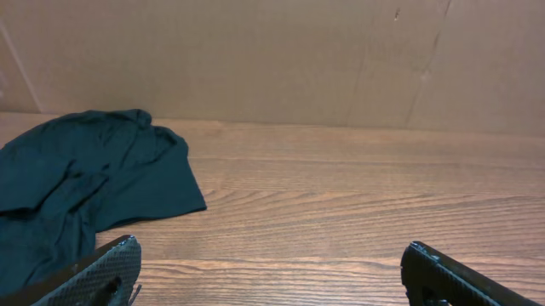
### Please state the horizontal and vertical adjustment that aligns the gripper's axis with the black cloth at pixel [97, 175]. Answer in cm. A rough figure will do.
Left by 24 cm, then down by 12 cm

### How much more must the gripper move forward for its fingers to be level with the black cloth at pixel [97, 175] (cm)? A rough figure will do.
25 cm

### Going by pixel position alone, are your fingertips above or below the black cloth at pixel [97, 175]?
Below

